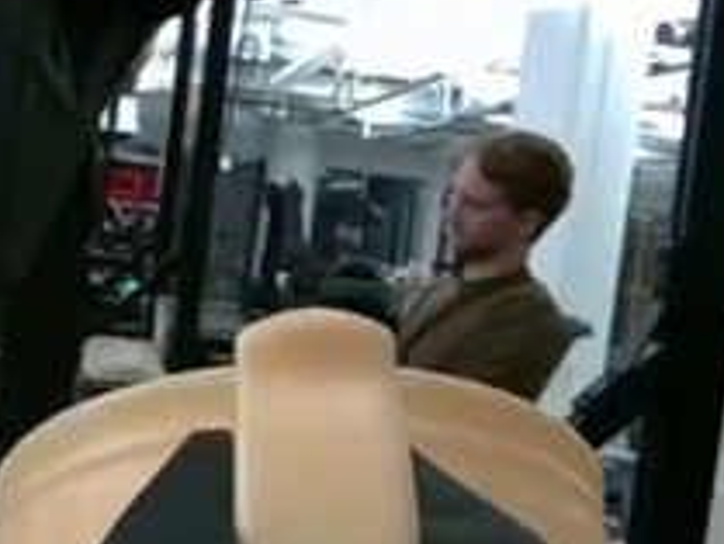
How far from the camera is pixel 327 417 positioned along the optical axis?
0.094m

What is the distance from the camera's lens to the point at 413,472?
0.094 m

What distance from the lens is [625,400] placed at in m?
0.672

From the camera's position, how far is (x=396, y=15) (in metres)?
4.968

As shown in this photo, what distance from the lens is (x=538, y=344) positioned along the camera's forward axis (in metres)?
2.227

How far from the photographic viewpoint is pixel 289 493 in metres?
0.087

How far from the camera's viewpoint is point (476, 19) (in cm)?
492.6

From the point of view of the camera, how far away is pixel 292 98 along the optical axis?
197.25 inches

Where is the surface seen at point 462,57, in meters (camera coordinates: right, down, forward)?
(0.414, -0.928, 4.977)

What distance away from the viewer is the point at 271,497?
0.087m

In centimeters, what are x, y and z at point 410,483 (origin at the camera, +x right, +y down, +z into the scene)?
(0.4, 1.7, 9.0)
